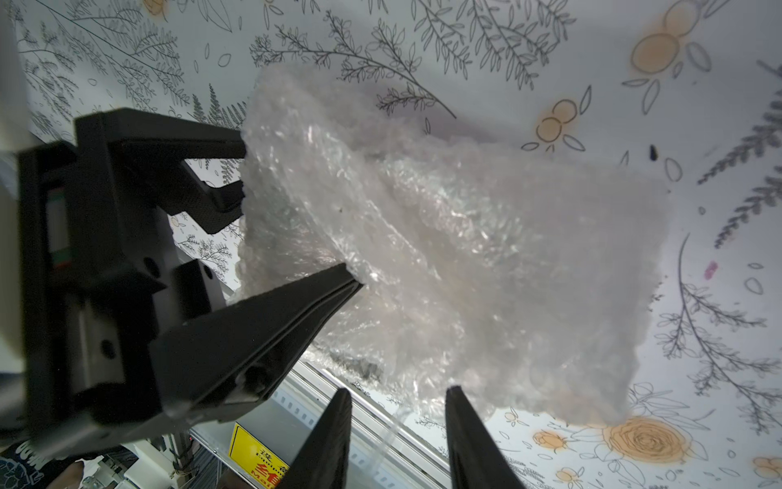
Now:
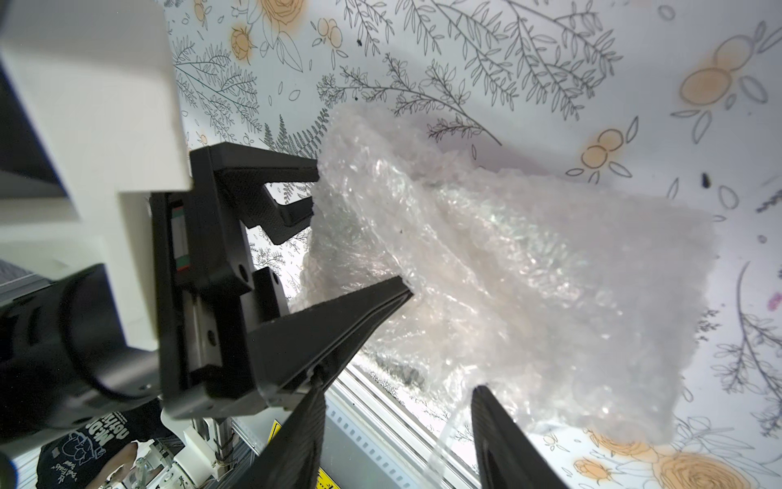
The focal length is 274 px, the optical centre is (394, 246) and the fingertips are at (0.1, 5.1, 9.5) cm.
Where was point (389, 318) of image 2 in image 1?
[340, 309]
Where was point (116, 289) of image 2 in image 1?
out of view
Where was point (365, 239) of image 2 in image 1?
[303, 222]
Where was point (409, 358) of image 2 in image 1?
[363, 352]
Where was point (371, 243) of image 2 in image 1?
[309, 226]
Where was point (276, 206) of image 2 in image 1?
[204, 189]
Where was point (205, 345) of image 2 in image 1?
[96, 359]
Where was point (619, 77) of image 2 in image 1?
[572, 41]
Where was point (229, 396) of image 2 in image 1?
[134, 419]
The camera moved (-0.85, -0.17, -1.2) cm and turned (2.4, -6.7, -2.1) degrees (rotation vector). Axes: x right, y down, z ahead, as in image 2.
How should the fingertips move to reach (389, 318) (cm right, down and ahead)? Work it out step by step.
Same point in image 1: (340, 309)
Lens distortion: small
Without the rotation = (340, 309) rotated by (-2.4, 6.7, 2.1) degrees = (370, 319)
Disparity in x = 370 - 389 = -19 px
Pixels from centre = 370 - 394 = -24 px
Depth = (focal length × move right - pixels from centre × move ahead) / disparity = (274 × (-0.85) - (-24) × (-1.2)) / (-19) = (-232.9 - 28.8) / (-19) = -261.7 / (-19) = 13.8 cm
Right of the camera ≈ -0.2 cm
Down from the camera ≈ 3.4 cm
Offset = (right, down, depth) - fingertips = (-0.2, 3.4, 13.8) - (0.1, 5.1, 9.5) = (-0.3, -1.7, 4.3) cm
Between the fingers? no
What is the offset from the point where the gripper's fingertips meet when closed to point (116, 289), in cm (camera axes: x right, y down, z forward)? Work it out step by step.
Same point in image 1: out of view, so can't triangulate
Depth by eye ≈ 8.3 cm
Right of the camera = (x - centre x) × depth / focal length = (116 - 394) × 8.3 / 274 = -8.4 cm
Down from the camera = (y - centre y) × depth / focal length = (289 - 246) × 8.3 / 274 = 1.3 cm
Offset = (right, down, depth) - fingertips = (-8.4, 1.3, 8.3) - (0.1, 5.1, 9.5) = (-8.5, -3.8, -1.2) cm
Between the fingers? no
